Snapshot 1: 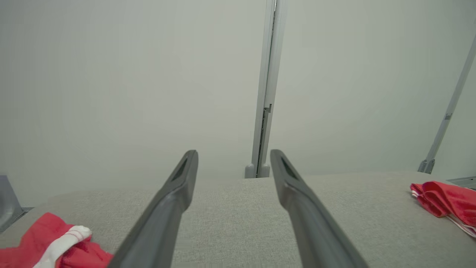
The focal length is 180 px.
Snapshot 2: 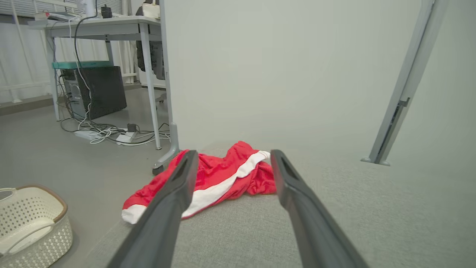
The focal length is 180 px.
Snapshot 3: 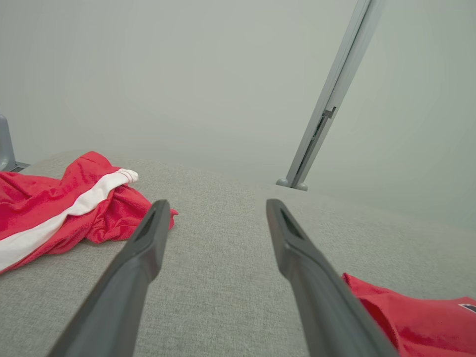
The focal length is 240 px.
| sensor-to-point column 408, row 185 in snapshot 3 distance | 85 cm |
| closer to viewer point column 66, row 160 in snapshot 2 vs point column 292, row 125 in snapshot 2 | point column 292, row 125 in snapshot 2 |
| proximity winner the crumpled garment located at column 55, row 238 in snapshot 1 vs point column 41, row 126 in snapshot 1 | the crumpled garment located at column 55, row 238 in snapshot 1 |
